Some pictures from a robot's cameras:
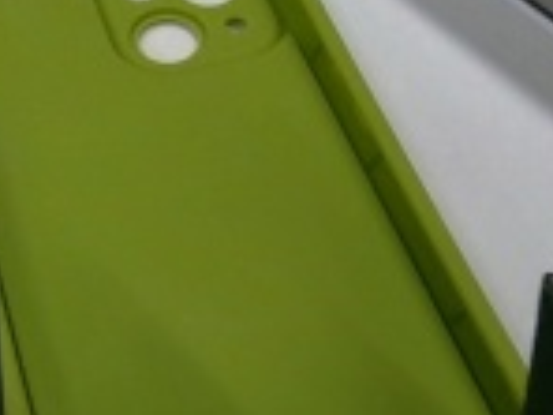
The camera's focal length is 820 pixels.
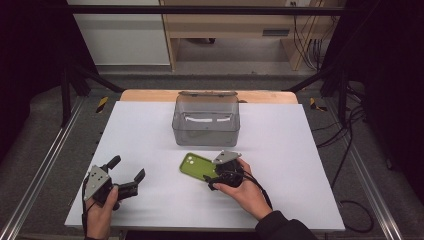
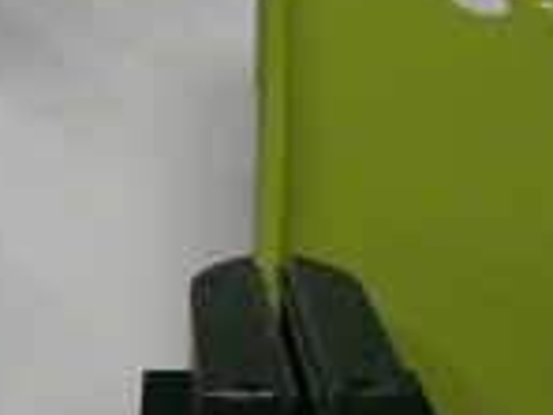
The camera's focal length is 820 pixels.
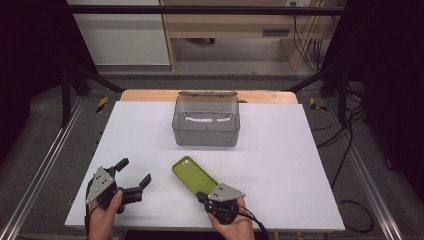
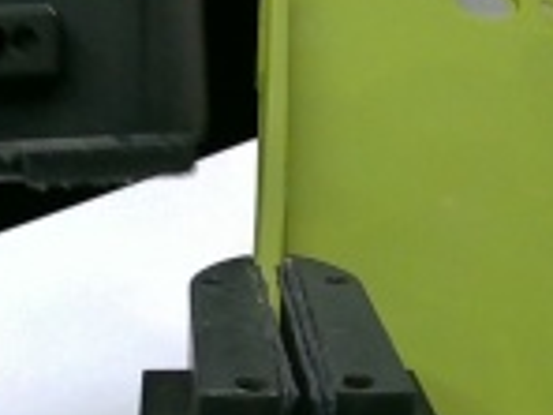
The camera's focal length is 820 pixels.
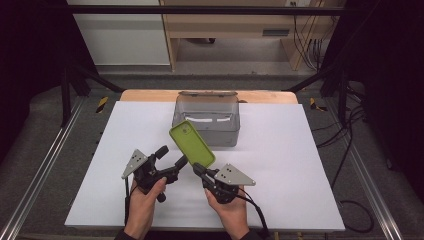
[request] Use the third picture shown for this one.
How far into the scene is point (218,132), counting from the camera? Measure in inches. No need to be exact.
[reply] 8 in.
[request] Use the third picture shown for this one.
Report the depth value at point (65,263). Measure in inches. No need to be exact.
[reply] 7 in.
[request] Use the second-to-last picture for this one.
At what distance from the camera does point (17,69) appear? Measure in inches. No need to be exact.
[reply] 4 in.
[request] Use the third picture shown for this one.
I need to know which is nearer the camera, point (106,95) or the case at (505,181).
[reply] The case at (505,181).
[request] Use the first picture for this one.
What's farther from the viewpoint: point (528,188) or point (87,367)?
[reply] Point (528,188).
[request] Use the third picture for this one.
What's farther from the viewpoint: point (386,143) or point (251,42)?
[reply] Point (251,42).
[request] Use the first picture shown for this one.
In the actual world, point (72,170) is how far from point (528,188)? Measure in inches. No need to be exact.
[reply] 3 in.
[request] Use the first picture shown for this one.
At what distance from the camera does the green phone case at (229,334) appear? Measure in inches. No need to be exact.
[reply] 5 in.
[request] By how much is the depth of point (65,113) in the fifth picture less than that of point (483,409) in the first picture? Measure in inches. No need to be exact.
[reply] 1 in.
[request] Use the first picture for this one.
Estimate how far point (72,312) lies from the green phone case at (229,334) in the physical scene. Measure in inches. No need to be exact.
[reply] 1 in.
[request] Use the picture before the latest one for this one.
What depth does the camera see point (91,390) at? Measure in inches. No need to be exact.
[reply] 13 in.
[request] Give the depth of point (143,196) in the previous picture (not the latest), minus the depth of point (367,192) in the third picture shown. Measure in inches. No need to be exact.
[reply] 15 in.
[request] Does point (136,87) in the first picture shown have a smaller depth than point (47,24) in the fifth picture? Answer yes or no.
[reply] No.
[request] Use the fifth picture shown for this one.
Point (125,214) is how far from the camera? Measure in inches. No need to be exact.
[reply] 20 in.
